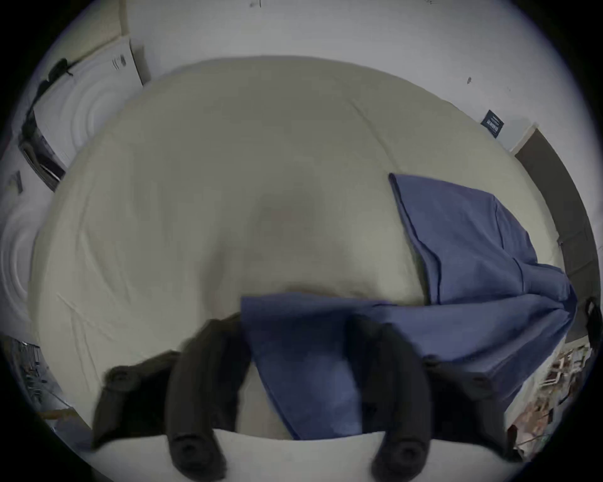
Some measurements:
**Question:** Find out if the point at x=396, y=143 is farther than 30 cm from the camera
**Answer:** no

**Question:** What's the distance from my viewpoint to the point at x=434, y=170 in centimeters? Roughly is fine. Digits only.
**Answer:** 18

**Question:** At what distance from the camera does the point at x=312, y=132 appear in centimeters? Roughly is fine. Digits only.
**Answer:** 19

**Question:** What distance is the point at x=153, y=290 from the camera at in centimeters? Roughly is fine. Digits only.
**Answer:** 11

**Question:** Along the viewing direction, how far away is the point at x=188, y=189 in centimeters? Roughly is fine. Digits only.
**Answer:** 15

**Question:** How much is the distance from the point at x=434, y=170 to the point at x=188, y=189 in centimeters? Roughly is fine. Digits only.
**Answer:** 30

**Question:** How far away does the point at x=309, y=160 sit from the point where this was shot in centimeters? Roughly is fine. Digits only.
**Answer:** 17

